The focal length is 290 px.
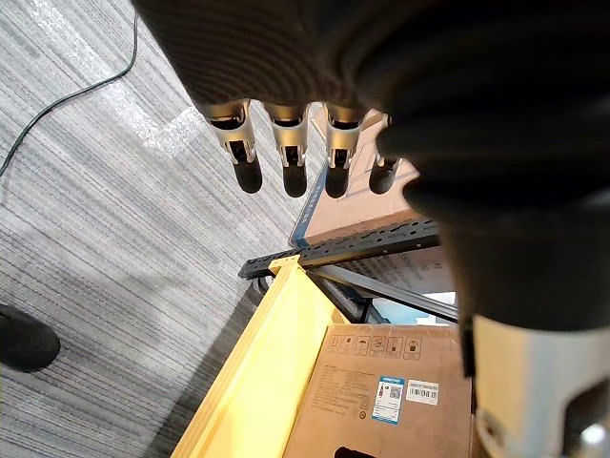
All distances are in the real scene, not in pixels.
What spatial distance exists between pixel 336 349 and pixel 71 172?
1.914ft

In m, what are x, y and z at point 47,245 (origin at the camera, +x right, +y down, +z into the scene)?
(-0.436, 0.016, 0.472)

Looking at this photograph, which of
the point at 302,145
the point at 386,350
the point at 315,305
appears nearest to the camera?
the point at 302,145

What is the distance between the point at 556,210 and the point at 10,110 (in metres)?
0.72

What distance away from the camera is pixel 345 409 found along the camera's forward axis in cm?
45.9

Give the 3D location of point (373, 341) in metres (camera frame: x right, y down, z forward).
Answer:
(0.109, 0.188, 0.516)

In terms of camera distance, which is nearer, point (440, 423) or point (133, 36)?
point (440, 423)

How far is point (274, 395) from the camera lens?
1.588 feet

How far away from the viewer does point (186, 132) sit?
0.69 meters

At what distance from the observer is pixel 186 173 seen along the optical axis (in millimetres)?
673

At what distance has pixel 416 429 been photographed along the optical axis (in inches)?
15.14

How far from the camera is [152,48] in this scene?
2.234ft

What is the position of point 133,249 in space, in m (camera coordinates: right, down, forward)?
(-0.348, 0.026, 0.562)

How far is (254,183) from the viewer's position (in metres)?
0.17

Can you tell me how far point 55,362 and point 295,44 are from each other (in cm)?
61.0

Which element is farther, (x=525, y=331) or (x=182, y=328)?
(x=182, y=328)

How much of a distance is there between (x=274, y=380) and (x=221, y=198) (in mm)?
445

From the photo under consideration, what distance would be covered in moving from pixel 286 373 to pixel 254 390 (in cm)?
6.5

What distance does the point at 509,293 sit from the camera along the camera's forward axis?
0.207 feet

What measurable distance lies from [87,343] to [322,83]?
60.2 cm

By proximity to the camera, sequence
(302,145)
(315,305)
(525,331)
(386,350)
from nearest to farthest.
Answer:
(525,331), (302,145), (386,350), (315,305)

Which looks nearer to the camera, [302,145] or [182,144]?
[302,145]

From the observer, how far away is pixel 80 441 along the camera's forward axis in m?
0.45
